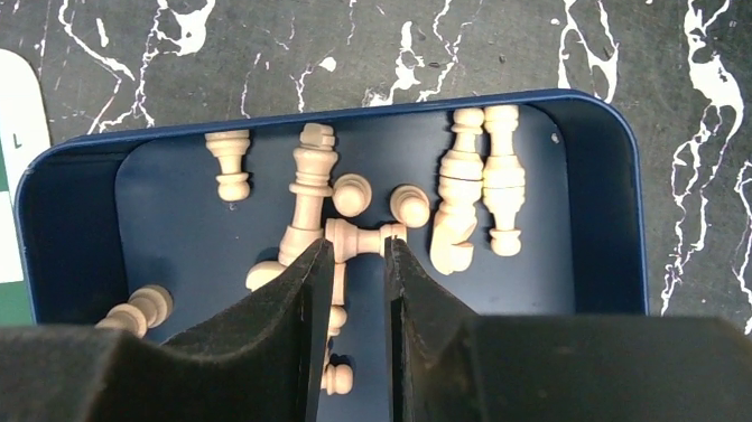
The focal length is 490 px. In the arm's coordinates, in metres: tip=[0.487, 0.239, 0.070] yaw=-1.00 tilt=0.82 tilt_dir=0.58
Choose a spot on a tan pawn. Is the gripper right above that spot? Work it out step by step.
Tan pawn: at (351, 197)
Spot straight below the gripper: (360, 232)
Error right in the picture ≈ -0.002 m
Error up in the picture ≈ 0.015 m
Picture right, in the arm's axes = (cos(yaw), sin(yaw)) = (cos(-1.00), sin(-1.00)) = (0.540, -0.841)
Picture up, in the arm's axes = (-sin(yaw), cos(yaw)) = (0.841, 0.540)
Move = error right × picture right + error up × picture up = -0.002 × (0.540, -0.841) + 0.015 × (0.841, 0.540) = (0.012, 0.010) m
New position = tip + move = (0.487, 0.239) + (0.012, 0.010) = (0.499, 0.249) m
Distance to move = √(0.012² + 0.010²) = 0.016 m
Lined up (within 0.02 m)? 0.016 < 0.02, so yes
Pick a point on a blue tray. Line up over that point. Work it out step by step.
Blue tray: at (127, 223)
Spot straight below the gripper: (360, 232)
Error right in the picture ≈ -0.095 m
Error up in the picture ≈ 0.004 m
Picture right, in the arm's axes = (cos(yaw), sin(yaw)) = (cos(-1.00), sin(-1.00)) = (0.540, -0.841)
Picture up, in the arm's axes = (-sin(yaw), cos(yaw)) = (0.841, 0.540)
Move = error right × picture right + error up × picture up = -0.095 × (0.540, -0.841) + 0.004 × (0.841, 0.540) = (-0.048, 0.082) m
New position = tip + move = (0.487, 0.239) + (-0.048, 0.082) = (0.439, 0.321) m
Distance to move = √((-0.048)² + 0.082²) = 0.095 m
Already lined up (within 0.02 m)? 0.095 ≥ 0.02, so no
